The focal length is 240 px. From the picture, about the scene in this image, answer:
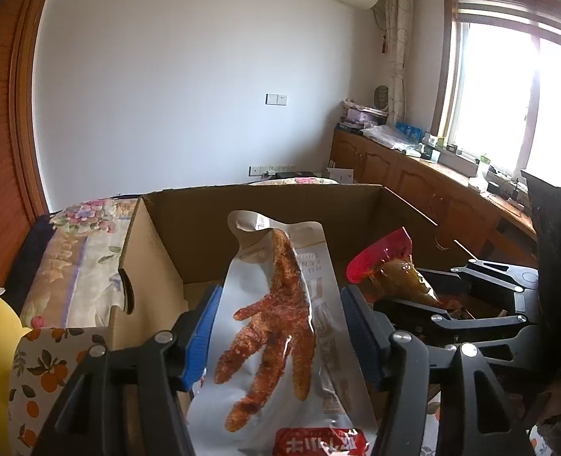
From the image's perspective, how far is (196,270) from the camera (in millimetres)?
275

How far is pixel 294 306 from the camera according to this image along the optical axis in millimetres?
107

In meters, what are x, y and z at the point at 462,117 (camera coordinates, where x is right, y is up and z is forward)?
(1.401, 0.855, 1.334)

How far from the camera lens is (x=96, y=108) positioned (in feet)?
3.785

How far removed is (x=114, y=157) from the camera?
4.602 feet

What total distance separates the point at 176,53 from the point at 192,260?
164.6 centimetres

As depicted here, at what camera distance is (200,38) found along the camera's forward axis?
1.210 m

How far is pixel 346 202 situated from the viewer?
300 millimetres

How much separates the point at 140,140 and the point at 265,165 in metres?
1.022

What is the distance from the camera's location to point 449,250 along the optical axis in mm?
216

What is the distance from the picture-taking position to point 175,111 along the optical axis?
1.442 meters

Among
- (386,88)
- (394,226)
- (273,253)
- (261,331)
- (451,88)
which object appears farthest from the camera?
(386,88)

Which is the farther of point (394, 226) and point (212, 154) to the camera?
point (212, 154)

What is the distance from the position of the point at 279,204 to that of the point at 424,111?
189.5cm

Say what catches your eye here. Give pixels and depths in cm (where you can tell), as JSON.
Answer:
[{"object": "white pack", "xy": [285, 321], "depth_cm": 10.2}, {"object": "floral quilt", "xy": [84, 250], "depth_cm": 59.5}, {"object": "orange-patterned cloth", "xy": [44, 364]}]

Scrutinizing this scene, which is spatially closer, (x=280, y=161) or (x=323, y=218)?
(x=323, y=218)

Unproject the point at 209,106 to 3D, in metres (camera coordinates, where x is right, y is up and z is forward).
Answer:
(-0.510, 0.861, 1.522)

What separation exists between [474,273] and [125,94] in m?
1.865
